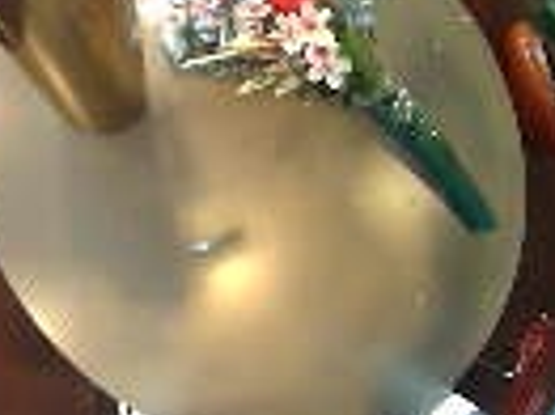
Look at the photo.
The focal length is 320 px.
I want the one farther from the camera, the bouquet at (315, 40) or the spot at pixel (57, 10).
Ranking the bouquet at (315, 40) and the spot at pixel (57, 10) by depth, the farther comes out as the bouquet at (315, 40).
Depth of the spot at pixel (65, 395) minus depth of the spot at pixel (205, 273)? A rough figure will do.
Measured from the camera, the spot at pixel (65, 395) sits behind the spot at pixel (205, 273) by 51 cm.
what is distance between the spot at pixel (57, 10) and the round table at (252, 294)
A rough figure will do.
The direct distance between the spot at pixel (57, 10) and the round table at (252, 294) works out to 31 cm.
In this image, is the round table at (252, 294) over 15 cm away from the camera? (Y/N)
Y
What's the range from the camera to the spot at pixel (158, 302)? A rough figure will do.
The spot at pixel (158, 302) has a depth from the camera of 32 cm.
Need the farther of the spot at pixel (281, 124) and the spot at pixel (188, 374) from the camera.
From the camera's viewpoint, the farther of the spot at pixel (281, 124) and the spot at pixel (188, 374) is the spot at pixel (281, 124).
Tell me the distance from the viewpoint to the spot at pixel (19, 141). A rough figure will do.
The spot at pixel (19, 141) lies at roughly 27 cm from the camera.
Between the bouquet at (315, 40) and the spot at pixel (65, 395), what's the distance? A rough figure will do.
The actual distance between the bouquet at (315, 40) and the spot at pixel (65, 395) is close to 125 cm.
